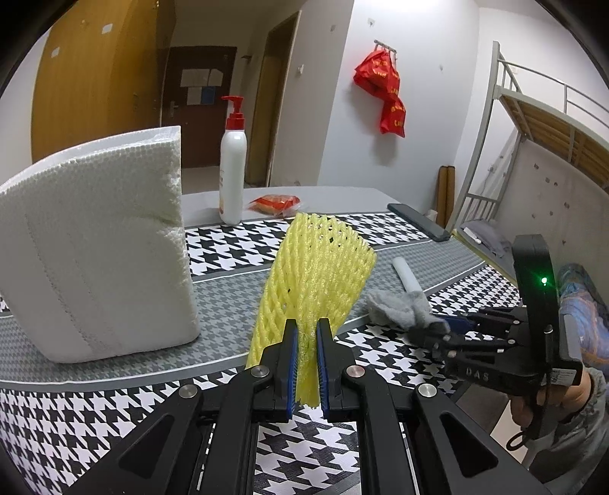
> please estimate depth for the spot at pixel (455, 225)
1.35 meters
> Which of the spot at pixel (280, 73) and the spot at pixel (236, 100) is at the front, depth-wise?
the spot at pixel (236, 100)
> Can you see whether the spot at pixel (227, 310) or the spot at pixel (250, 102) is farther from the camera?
the spot at pixel (250, 102)
